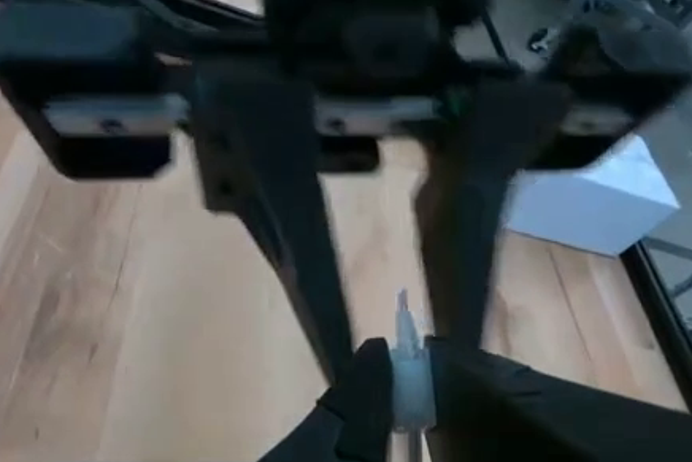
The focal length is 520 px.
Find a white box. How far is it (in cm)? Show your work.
Location: (592, 208)
Edge pixels: (517, 231), (666, 181)
Apparent size = √((666 - 517)² + (231 - 181)²) = 157 px
True size ≈ 14.6 cm
Distance from the camera = focal length × true size / apparent size = 520 × 14.6 / 157 = 48.4 cm
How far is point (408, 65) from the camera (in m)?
0.141
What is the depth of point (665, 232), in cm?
223.3
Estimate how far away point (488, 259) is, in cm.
13.1
